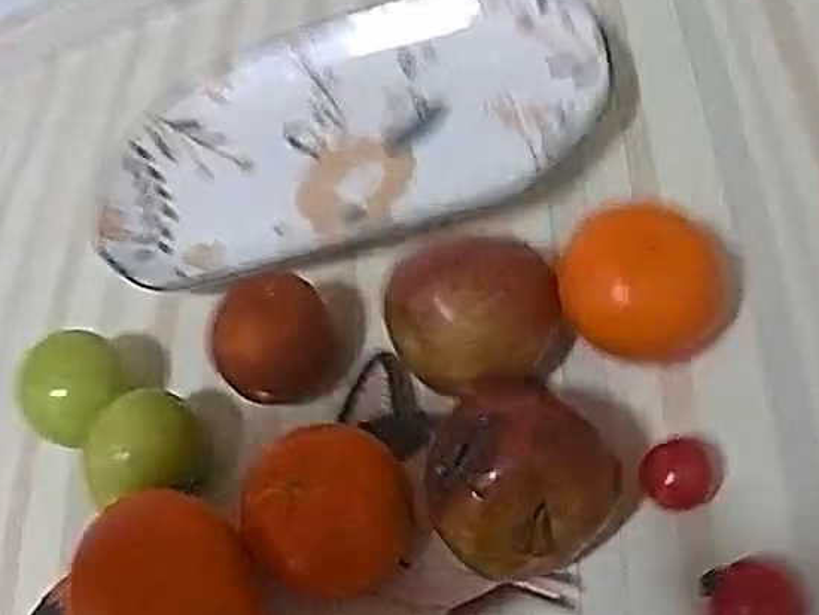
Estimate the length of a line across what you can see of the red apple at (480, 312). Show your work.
Actual span ≈ 6.6 cm
Endpoints: (386, 331), (559, 298)
Span in the image = √((559 − 386)² + (331 − 298)²) = 176 px
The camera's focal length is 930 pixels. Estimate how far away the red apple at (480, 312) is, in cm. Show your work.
Distance from the camera = focal length × actual span / span in the image = 930 × 6.6 / 176 = 34.9 cm
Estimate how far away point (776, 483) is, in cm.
33.2
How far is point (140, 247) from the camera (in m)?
0.457
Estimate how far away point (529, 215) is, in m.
0.417
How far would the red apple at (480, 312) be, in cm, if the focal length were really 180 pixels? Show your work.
Distance from the camera = focal length × actual span / span in the image = 180 × 6.6 / 176 = 6.8 cm
